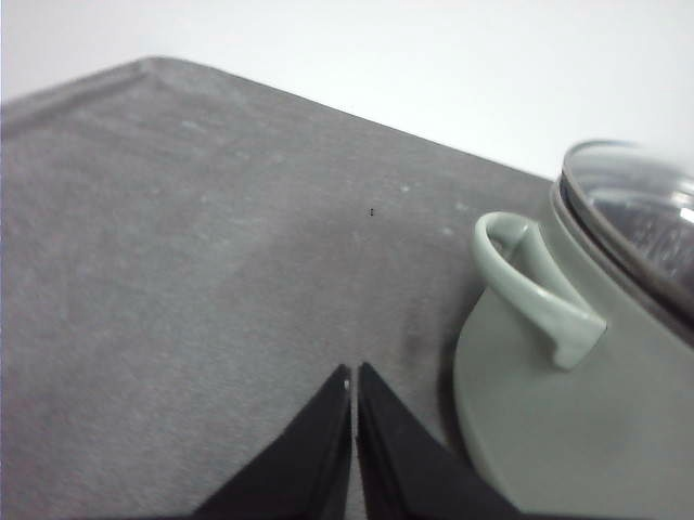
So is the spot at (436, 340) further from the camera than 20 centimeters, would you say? Yep
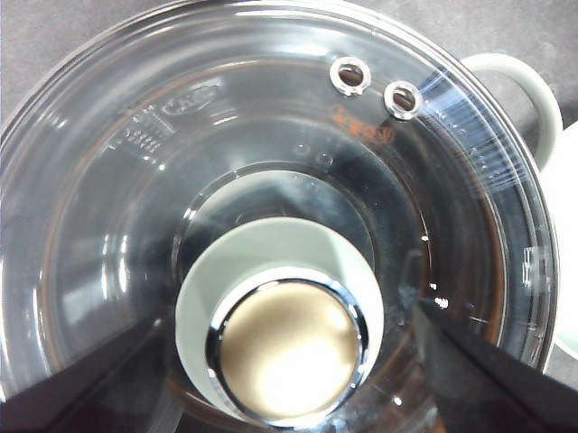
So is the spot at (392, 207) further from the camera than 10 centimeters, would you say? Yep
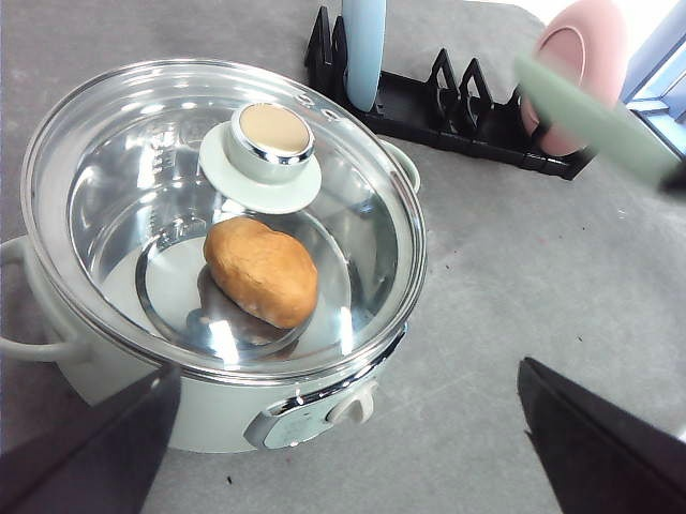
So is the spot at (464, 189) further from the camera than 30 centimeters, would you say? Yep
